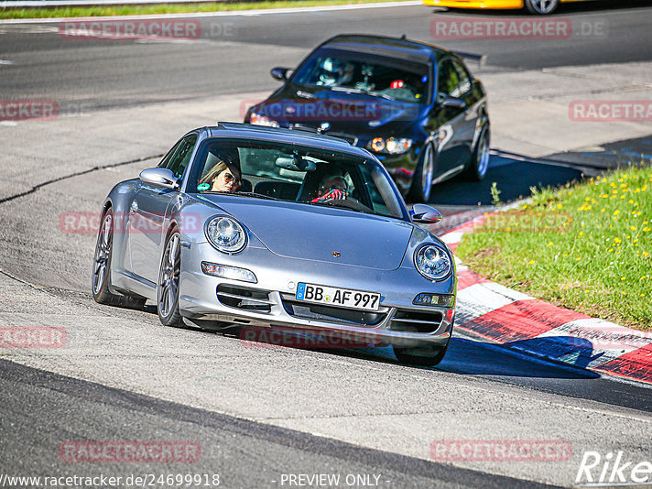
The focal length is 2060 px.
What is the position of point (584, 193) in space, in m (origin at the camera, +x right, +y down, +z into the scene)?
(3.13, -0.62, 24.91)

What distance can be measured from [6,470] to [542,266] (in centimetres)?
1205

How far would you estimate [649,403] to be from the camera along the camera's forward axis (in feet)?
42.5

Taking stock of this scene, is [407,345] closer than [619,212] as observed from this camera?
Yes

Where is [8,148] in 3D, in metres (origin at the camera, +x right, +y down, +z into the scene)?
(-4.06, -1.22, 26.34)

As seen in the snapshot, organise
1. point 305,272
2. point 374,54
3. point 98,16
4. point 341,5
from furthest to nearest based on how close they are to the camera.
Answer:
point 341,5
point 98,16
point 374,54
point 305,272

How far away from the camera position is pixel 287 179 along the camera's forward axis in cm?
1532

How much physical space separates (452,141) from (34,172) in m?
5.49

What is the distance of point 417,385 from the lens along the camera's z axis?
37.1 feet

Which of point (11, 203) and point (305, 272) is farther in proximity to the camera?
point (11, 203)

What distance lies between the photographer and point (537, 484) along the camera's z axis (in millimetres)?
8795

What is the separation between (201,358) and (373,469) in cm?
269

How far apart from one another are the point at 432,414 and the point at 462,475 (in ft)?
5.10

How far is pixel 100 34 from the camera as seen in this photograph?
156ft

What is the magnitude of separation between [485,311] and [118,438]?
31.4 ft

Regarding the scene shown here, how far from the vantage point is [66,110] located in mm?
31353

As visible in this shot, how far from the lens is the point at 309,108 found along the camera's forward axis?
24547 millimetres

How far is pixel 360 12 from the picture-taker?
59185 mm

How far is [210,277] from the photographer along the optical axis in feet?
40.1

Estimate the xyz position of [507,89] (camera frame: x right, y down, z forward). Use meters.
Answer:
(3.64, -3.10, 41.15)

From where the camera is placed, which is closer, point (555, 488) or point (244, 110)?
point (555, 488)

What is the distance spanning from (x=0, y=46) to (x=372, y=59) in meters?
17.0

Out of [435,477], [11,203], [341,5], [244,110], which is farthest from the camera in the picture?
[341,5]
